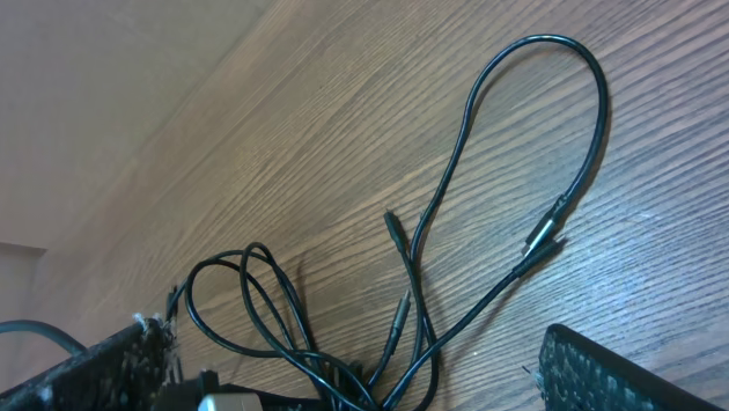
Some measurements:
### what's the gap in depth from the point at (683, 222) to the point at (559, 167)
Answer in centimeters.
4.4

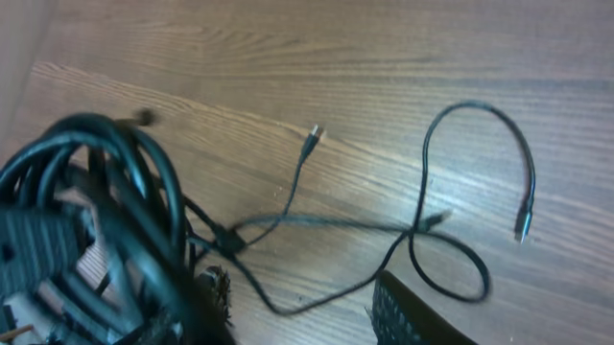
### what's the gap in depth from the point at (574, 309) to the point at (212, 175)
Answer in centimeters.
17.9

